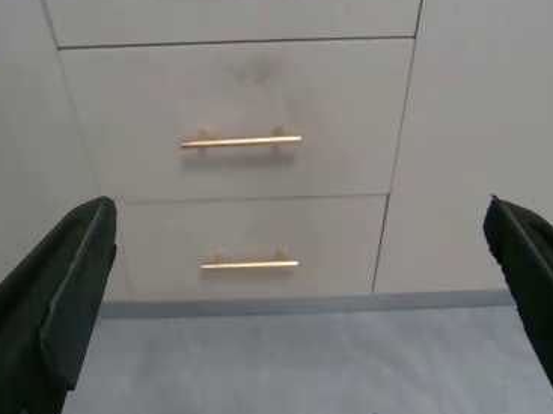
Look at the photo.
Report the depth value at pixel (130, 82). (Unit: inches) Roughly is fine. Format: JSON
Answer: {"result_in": 23}
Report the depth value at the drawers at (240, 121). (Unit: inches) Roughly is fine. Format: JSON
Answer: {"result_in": 25}
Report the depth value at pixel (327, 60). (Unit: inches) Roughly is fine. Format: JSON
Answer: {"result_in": 23}
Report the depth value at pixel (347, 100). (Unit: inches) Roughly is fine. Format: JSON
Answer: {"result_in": 24}
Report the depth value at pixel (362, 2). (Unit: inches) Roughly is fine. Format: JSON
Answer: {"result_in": 21}
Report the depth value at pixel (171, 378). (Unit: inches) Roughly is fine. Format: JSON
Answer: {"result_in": 32}
